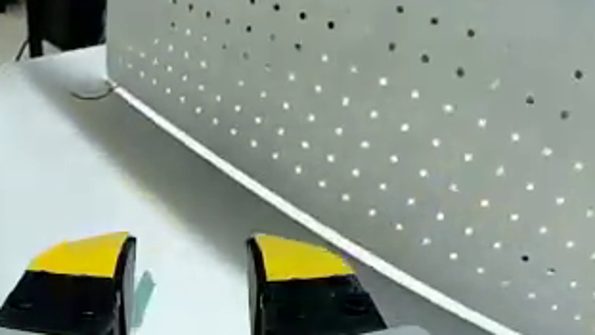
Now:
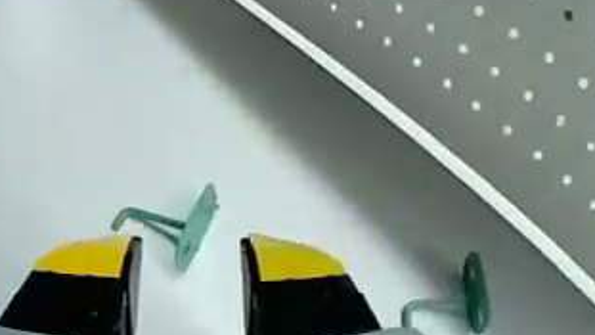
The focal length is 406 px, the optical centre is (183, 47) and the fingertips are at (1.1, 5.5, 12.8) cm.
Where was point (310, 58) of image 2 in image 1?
[224, 171]
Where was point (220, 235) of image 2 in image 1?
[156, 316]
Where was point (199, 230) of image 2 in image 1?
[141, 307]
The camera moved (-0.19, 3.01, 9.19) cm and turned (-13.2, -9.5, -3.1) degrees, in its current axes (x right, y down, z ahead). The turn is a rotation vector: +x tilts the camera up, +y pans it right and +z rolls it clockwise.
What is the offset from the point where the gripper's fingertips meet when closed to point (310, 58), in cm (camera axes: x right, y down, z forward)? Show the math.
Match in image 1: (224, 171)
Lens distortion: too large to triangulate
Estimated depth ≈ 31.5 cm
Right of the camera ≈ 10.3 cm
Down from the camera ≈ 0.9 cm
Offset = (right, down, depth) − fingertips = (10.3, 0.9, 31.5) − (1.1, 5.5, 12.8) = (9.2, -4.6, 18.7) cm
Between the fingers? no
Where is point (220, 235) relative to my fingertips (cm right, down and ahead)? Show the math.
Match in image 1: (156, 316)
Lens distortion: too large to triangulate
Estimated depth ≈ 18.2 cm
Right of the camera ≈ 1.8 cm
Down from the camera ≈ 9.2 cm
Offset = (right, down, depth) − fingertips = (1.8, 9.2, 18.2) − (1.1, 5.5, 12.8) = (0.7, 3.7, 5.4) cm
Between the fingers? no
